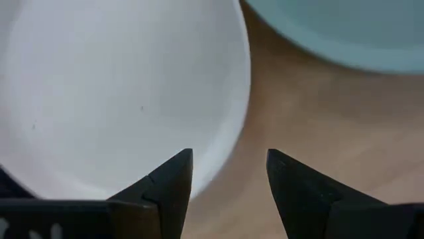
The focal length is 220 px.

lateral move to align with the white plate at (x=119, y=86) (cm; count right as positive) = -7.2
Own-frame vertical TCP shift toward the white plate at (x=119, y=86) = up
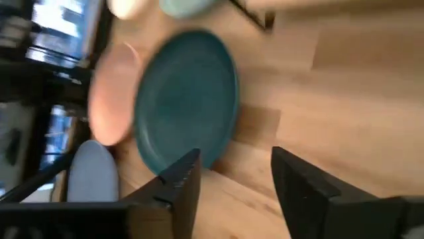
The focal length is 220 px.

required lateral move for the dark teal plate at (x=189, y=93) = left
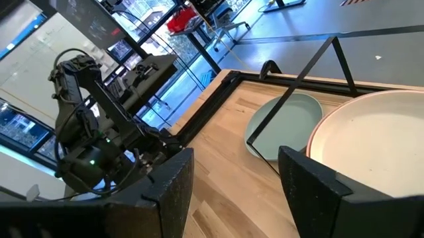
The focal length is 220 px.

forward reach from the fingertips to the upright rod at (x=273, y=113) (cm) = 18.1
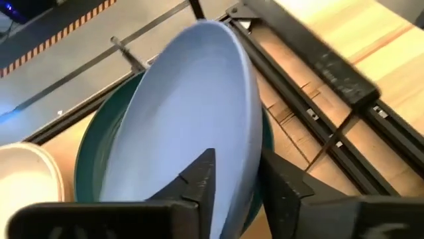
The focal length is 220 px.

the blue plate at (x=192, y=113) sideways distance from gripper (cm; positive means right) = -3.1
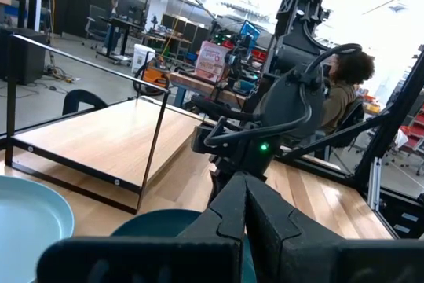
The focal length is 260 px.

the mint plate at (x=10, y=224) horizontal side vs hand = left
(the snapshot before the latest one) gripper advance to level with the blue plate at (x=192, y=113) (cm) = 7.3
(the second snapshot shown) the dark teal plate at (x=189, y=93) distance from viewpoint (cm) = 30.6
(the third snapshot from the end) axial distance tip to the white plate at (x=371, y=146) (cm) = 18.9
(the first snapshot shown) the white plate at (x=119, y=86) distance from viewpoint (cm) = 14.1
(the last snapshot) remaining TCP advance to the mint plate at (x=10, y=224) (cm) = 13.4
